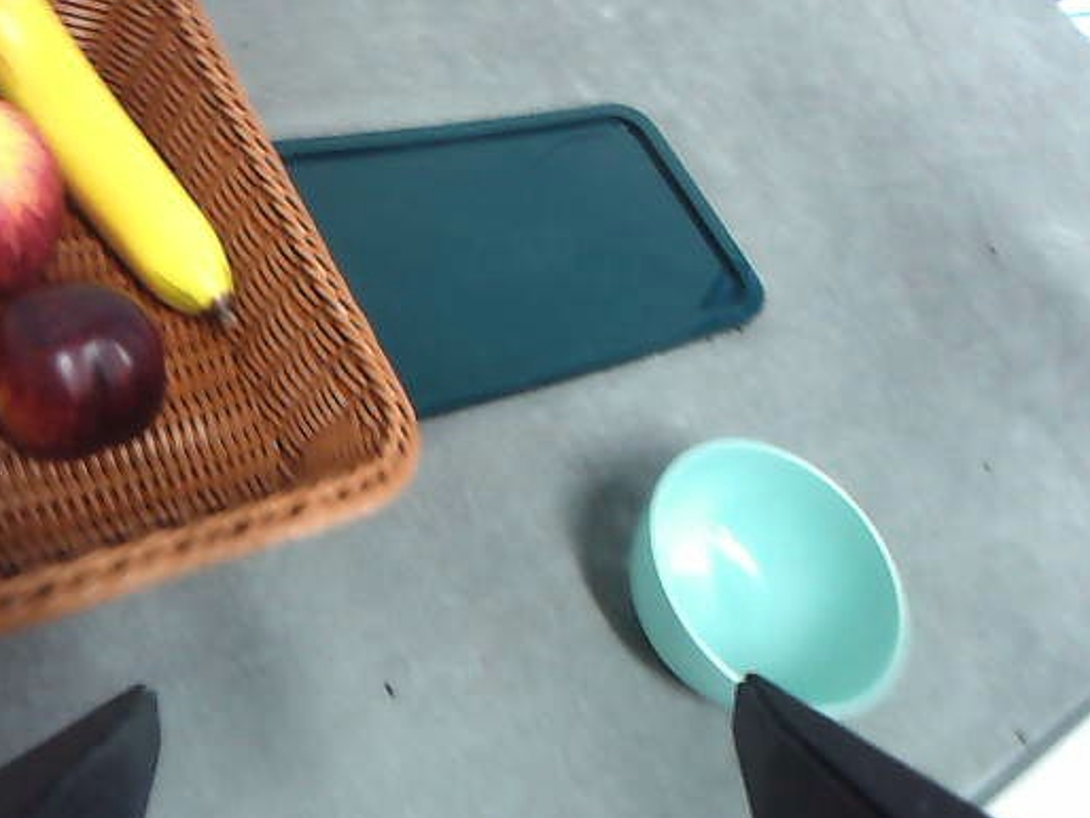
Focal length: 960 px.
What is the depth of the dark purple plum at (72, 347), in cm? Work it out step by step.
Actual size ≈ 6.0 cm
Opposite edges: (72, 285), (72, 458)
Size in the image = 458 − 285 = 173 px
Distance from the camera = focal length × actual size ÷ size in the image = 960 × 6.0 ÷ 173 = 33.3 cm
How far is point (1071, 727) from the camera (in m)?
0.487
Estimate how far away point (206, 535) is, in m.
0.312
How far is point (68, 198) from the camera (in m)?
0.395
